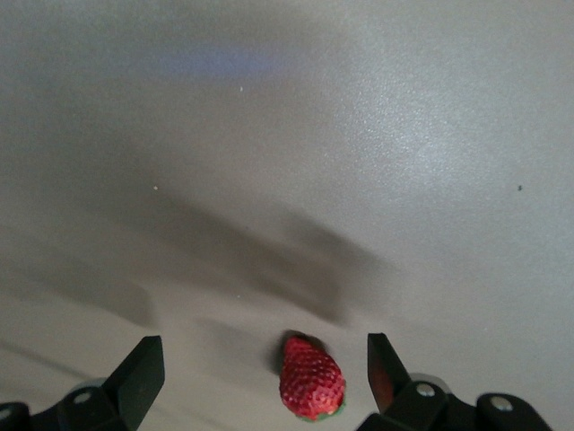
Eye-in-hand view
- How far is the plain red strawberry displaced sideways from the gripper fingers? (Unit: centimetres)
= right: 2.1
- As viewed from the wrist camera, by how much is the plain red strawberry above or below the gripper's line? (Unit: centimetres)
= down: 1.3
